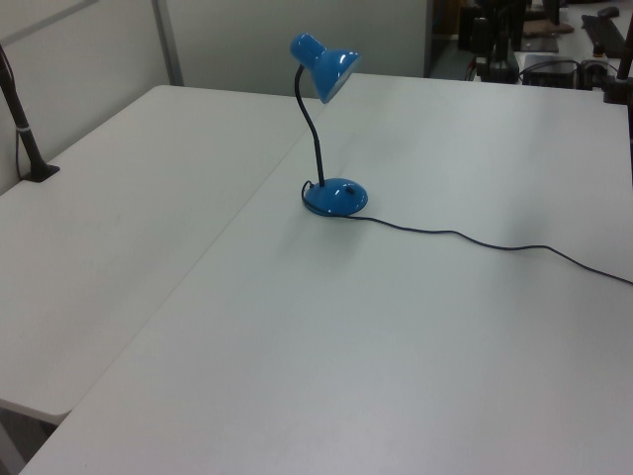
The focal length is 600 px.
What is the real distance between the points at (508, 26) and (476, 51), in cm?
10.1
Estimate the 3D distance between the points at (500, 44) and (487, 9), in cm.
11.5
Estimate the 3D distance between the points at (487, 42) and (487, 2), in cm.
6.5
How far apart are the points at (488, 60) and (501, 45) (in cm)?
9.3
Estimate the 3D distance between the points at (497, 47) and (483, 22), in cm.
13.4
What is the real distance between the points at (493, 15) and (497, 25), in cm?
2.3
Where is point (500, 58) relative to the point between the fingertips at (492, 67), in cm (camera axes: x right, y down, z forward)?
2.5, -2.4, 2.7
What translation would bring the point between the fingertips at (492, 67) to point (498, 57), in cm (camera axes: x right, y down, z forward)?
2.1, -2.6, 2.9
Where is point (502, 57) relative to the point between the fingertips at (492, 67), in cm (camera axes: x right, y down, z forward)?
2.7, -2.5, 2.4
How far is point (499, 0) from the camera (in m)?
1.00
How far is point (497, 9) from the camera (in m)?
1.01
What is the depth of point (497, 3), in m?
1.00
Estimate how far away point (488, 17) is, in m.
1.01
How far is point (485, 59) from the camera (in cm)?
103.8
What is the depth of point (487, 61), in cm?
104.5
